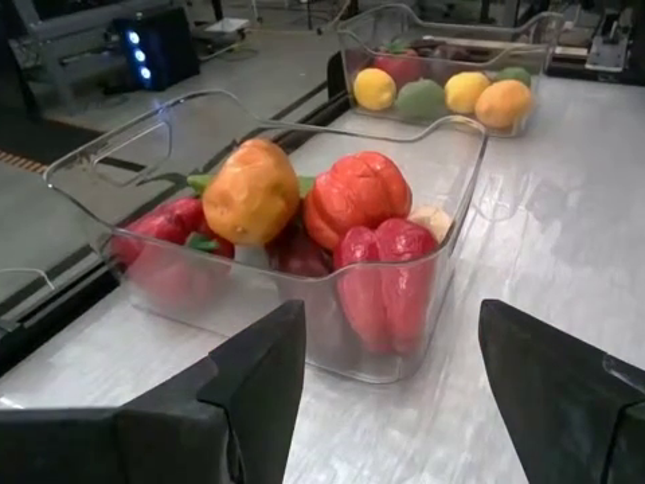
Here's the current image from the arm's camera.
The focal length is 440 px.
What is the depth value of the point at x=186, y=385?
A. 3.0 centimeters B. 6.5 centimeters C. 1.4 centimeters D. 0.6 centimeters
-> B
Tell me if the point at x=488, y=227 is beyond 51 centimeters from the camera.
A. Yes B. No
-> B
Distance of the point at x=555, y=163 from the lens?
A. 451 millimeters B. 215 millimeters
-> A
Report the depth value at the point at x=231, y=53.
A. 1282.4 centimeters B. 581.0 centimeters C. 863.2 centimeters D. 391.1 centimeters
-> D
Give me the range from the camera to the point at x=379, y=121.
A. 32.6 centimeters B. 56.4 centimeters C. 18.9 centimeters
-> B
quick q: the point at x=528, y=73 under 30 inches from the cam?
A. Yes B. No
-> A
